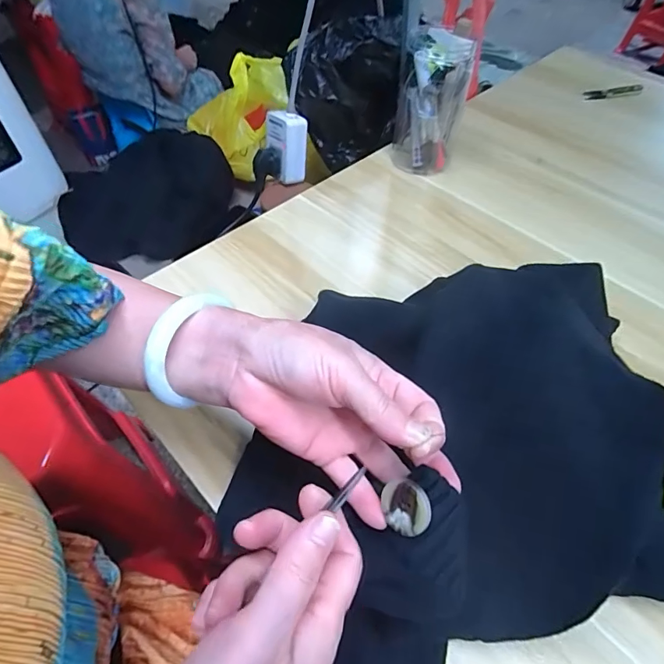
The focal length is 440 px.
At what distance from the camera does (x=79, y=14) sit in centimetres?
121.3

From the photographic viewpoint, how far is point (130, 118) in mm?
1434

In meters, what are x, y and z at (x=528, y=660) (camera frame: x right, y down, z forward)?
(0.124, 0.209, 0.279)

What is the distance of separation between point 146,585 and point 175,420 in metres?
0.159

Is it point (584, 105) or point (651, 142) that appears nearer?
point (651, 142)

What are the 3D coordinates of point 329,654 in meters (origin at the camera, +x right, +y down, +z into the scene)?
(-0.001, 0.128, 0.175)

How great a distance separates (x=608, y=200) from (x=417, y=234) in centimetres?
26.6

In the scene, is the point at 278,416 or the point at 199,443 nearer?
the point at 278,416

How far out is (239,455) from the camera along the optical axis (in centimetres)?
35.8

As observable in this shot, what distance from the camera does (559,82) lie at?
29.59 inches

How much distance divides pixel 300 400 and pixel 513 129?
0.630m

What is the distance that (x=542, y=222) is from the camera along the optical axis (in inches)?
21.25

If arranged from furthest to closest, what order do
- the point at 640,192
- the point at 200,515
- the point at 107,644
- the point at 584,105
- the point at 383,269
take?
the point at 200,515 → the point at 584,105 → the point at 640,192 → the point at 383,269 → the point at 107,644

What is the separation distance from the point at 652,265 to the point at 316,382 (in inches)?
18.80

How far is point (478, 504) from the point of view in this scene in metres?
0.250

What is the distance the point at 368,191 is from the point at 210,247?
0.725 ft

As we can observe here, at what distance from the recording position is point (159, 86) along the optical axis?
135.6cm

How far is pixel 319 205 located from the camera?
563 mm

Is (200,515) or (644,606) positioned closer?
(644,606)

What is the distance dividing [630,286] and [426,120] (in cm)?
30.3

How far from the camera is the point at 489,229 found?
53.4cm

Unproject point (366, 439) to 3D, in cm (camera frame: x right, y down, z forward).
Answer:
(1.9, 5.9, 24.3)

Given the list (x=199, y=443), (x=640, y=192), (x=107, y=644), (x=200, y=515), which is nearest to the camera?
(x=107, y=644)
